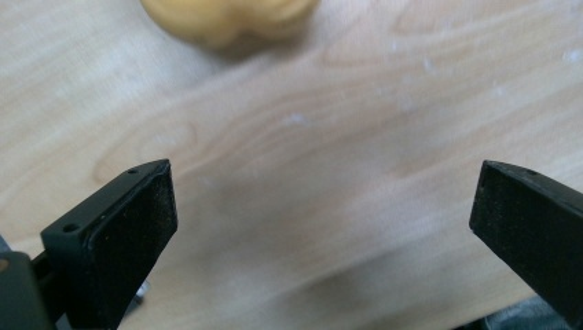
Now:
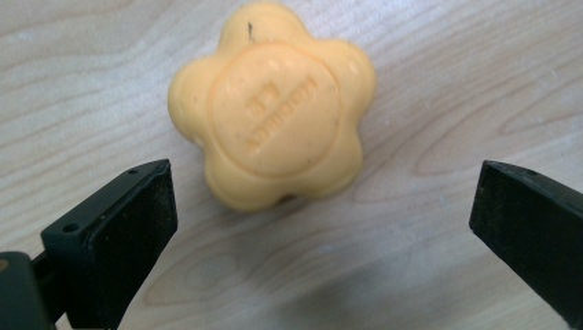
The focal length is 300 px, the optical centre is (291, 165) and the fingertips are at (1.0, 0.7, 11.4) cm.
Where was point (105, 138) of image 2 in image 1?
out of view
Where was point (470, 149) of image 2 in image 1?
[460, 2]
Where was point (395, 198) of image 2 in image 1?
[372, 61]
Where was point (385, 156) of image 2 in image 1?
[361, 8]
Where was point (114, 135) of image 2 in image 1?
out of view
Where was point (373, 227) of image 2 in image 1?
[347, 96]
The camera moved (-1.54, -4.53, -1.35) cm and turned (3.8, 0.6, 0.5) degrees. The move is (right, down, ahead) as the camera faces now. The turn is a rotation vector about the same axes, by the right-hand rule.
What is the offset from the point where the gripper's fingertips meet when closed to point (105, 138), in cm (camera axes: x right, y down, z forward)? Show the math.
Same point in image 1: out of view, so can't triangulate
Depth by eye ≈ 11.9 cm
Right of the camera = (x − centre x) × depth ÷ focal length = (105 − 291) × 11.9 ÷ 300 = -7.4 cm
Down from the camera = (y − centre y) × depth ÷ focal length = (138 − 165) × 11.9 ÷ 300 = -1.1 cm
From the fingertips = (right, down, depth) − fingertips = (-7.4, -1.1, 11.9) − (1.0, 0.7, 11.4) = (-8.4, -1.8, 0.5) cm
Is that point where the fingertips would close? no
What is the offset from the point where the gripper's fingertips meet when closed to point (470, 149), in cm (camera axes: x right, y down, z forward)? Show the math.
Same point in image 1: (460, 2)
Lens distortion: small
Corrected for the turn = (460, 2) rotated by (-3.8, -0.6, -0.5) degrees = (449, 26)
Shift in y = 26 − 149 = -123 px
Pixels from centre = 26 − 165 = -139 px
Depth = (focal length × move down − pixels from centre × move ahead) ÷ shift = (300 × (-4.53) − (-139) × (-1.35)) ÷ (-123) = (-1359 − 187.65) ÷ (-123) = -1546.65 ÷ (-123) = 12.6 cm
Right of the camera = (x − centre x) × depth ÷ focal length = (470 − 291) × 12.6 ÷ 300 = 7.5 cm
Down from the camera = (y − centre y) × depth ÷ focal length = (149 − 165) × 12.6 ÷ 300 = -0.7 cm
From the fingertips = (right, down, depth) − fingertips = (7.5, -0.7, 12.6) − (1.0, 0.7, 11.4) = (6.5, -1.4, 1.2) cm
Is that point where the fingertips would close? no
